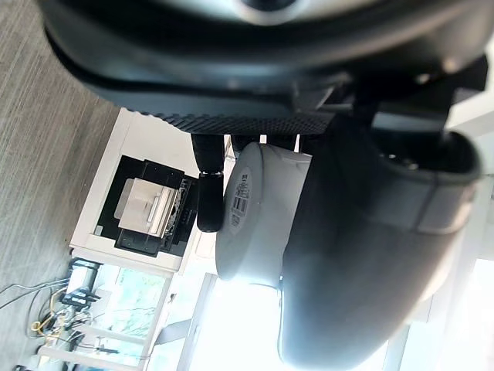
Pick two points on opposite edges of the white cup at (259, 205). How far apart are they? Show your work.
Physical span ≈ 6.4 cm
Edge pixels: (240, 282), (275, 146)
Apparent span = √((275 - 240)² + (282 - 146)²) = 140 px
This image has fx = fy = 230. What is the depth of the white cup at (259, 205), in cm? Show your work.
Distance from the camera = focal length × physical span / apparent span = 230 × 6.4 / 140 = 10.5 cm
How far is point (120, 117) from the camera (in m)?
1.57
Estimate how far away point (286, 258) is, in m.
0.07
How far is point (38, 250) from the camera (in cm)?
120.3
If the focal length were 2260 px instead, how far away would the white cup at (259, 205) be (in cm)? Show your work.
Distance from the camera = focal length × physical span / apparent span = 2260 × 6.4 / 140 = 103.3 cm
